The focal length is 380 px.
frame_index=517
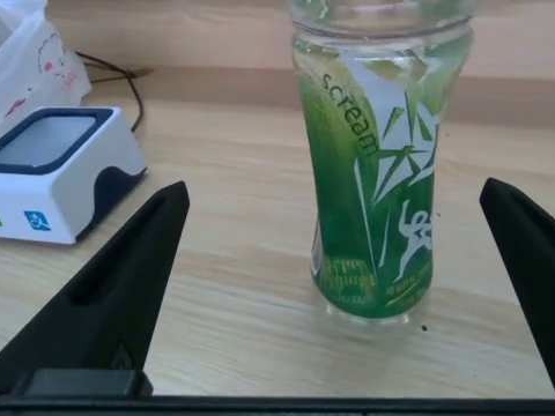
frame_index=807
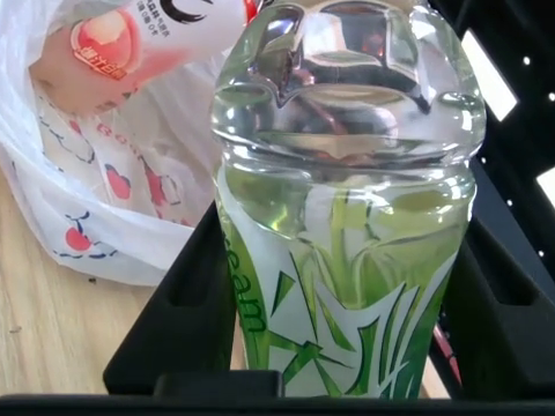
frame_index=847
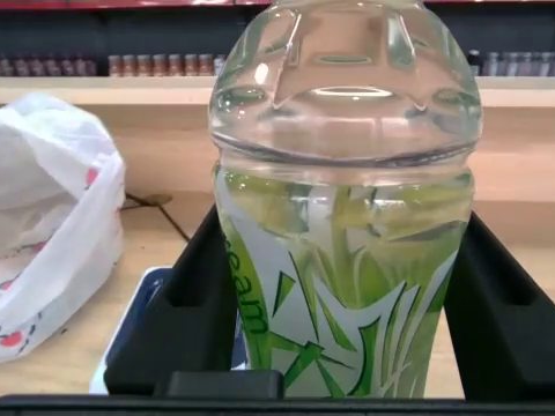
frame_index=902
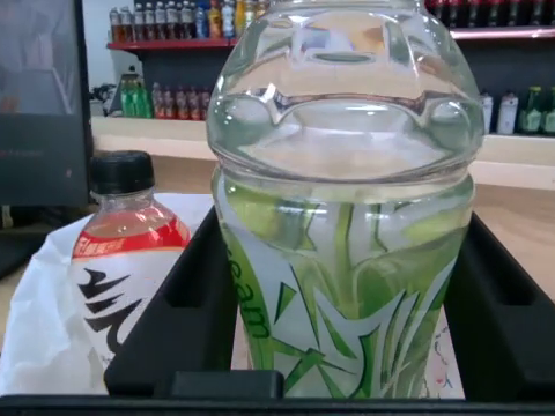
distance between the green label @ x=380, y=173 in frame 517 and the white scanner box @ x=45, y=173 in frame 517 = 26.2 cm
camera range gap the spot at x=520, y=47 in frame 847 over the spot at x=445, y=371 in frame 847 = 146.0 cm
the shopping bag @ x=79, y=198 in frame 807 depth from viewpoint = 21.9 cm
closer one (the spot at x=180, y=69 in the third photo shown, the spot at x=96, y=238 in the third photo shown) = the spot at x=96, y=238 in the third photo shown
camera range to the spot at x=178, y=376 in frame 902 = 6.6 cm
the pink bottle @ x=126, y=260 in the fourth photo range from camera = 19.4 cm
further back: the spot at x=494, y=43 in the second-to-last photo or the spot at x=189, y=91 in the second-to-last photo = the spot at x=494, y=43 in the second-to-last photo
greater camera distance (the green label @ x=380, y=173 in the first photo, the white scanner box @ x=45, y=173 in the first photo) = the white scanner box
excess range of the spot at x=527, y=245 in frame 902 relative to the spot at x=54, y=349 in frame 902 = 15.1 cm
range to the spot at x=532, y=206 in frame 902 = 38.3 cm
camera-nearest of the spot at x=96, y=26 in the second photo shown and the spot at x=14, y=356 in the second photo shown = the spot at x=14, y=356 in the second photo shown
